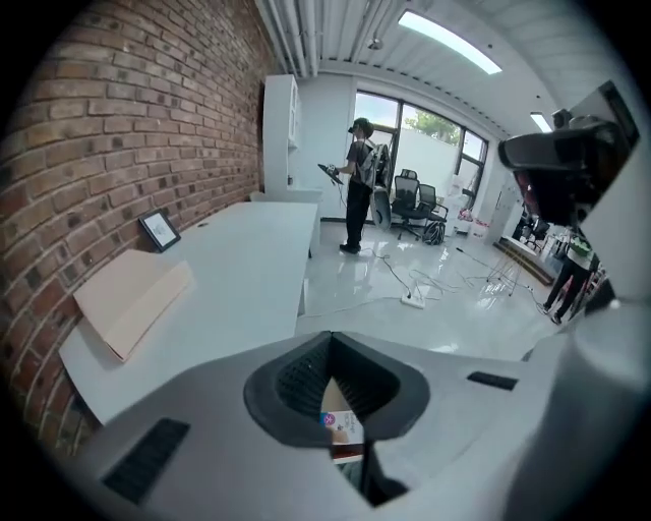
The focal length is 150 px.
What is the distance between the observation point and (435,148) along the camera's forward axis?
244.1cm

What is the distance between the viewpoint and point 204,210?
69.2 cm

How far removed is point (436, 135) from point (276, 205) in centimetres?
369.9

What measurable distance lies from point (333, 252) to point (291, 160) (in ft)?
4.653

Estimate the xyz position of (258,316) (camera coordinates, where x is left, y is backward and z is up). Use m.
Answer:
(0.124, -0.249, -0.105)

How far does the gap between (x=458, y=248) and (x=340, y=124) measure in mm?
3067

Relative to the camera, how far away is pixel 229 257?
39.7cm

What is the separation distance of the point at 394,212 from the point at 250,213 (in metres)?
2.479

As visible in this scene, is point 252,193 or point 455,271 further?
point 455,271

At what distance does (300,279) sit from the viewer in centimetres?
35.3

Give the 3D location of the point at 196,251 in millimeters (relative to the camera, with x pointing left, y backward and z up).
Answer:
(429, -409, 21)

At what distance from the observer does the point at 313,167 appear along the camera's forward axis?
94.19 inches

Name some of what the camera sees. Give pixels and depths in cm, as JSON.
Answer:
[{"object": "person", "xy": [359, 183], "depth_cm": 149.6}]

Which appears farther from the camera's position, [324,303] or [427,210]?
[427,210]

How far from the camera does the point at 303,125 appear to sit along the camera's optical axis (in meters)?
2.015

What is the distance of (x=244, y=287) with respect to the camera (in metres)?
0.307

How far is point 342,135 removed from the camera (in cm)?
214.8

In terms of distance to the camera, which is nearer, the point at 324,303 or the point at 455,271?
the point at 324,303
